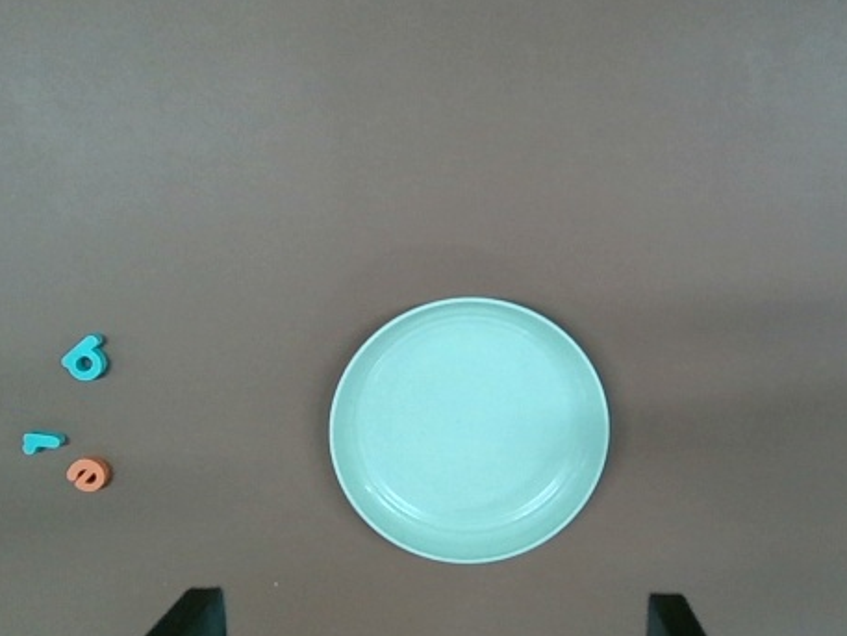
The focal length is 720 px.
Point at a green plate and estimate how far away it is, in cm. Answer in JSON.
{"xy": [469, 429], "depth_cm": 53.0}
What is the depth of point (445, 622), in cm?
56.8
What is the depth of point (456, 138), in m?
0.489
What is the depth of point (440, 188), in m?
0.496
